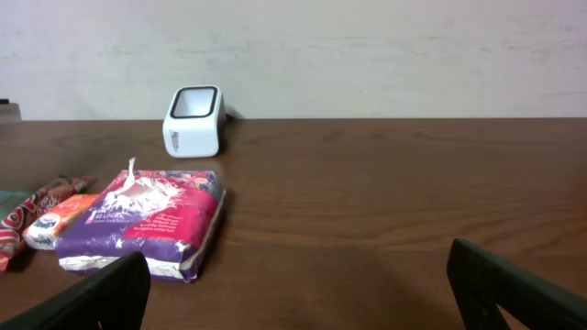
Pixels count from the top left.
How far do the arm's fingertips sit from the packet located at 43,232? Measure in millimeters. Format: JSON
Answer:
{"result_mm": 343}
